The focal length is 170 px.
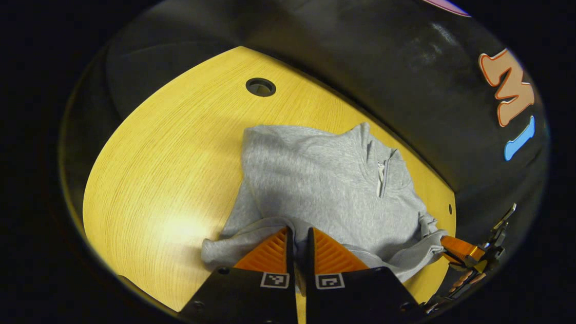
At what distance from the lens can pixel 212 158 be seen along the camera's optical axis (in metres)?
0.179

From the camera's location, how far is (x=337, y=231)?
0.174 meters

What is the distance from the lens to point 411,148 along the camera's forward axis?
1.289ft

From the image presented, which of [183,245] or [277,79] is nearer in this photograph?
[183,245]

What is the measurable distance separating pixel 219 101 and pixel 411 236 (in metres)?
0.430

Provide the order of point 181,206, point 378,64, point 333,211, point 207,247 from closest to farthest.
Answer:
point 207,247, point 181,206, point 333,211, point 378,64

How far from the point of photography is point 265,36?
24.4cm

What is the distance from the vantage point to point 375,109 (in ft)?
1.114

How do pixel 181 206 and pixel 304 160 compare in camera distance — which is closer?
pixel 181 206

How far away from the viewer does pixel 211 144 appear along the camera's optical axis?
18.5 cm

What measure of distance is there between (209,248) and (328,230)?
0.426ft

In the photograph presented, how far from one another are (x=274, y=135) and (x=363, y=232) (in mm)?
193

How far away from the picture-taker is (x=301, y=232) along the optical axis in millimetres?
128

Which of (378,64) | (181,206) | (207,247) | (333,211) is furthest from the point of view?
(378,64)

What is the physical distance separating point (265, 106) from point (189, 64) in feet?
0.954

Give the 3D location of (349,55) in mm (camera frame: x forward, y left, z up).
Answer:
(241, -115, 237)

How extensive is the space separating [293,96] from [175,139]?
0.213 m

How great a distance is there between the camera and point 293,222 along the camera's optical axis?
14.1cm

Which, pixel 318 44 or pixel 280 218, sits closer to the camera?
pixel 280 218

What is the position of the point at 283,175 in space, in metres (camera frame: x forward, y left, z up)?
(0.184, 0.006, -0.017)

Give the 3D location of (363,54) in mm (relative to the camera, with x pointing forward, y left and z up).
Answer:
(227, -140, 236)

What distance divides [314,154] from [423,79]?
11.90 inches

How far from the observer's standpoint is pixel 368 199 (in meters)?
0.221
